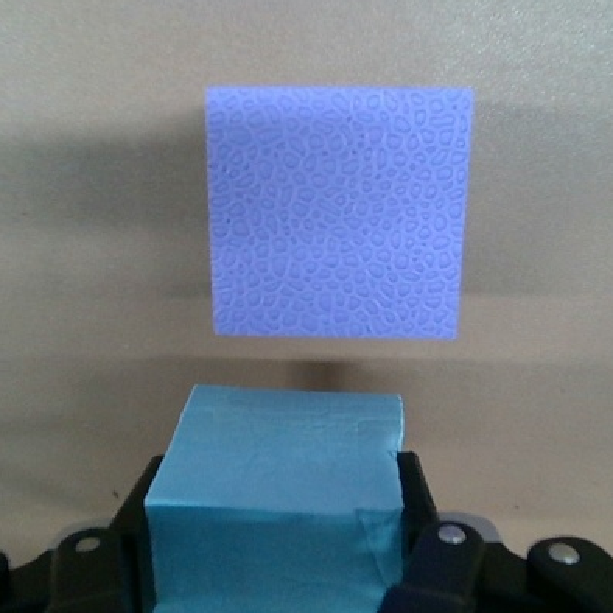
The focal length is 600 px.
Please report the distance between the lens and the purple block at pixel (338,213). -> ~0.139 m
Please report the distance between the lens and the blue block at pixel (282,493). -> ~0.137 m
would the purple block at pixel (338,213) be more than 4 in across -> nope
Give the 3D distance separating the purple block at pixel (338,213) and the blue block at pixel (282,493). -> ~0.065 m
